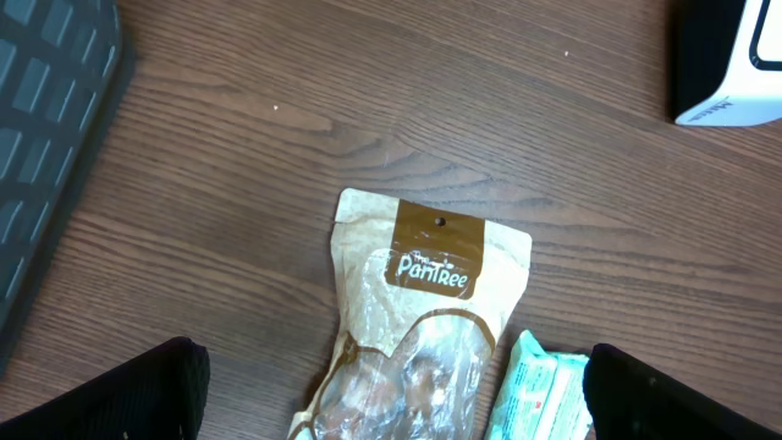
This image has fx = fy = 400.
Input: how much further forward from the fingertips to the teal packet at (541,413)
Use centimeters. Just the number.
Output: 12.7
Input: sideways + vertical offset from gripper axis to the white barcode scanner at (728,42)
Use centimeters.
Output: right: 23.4; up: 6.4
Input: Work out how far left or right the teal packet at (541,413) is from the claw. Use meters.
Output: right: 0.110
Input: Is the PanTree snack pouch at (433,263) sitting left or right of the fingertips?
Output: right
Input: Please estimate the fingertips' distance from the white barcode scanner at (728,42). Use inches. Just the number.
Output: 13.2
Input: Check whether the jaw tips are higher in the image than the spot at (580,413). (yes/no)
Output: Yes.
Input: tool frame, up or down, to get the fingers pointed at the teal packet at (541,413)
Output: down
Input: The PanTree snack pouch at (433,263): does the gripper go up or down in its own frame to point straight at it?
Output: down
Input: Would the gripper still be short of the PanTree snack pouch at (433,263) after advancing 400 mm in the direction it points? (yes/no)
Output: No.
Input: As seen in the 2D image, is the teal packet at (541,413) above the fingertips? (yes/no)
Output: No.
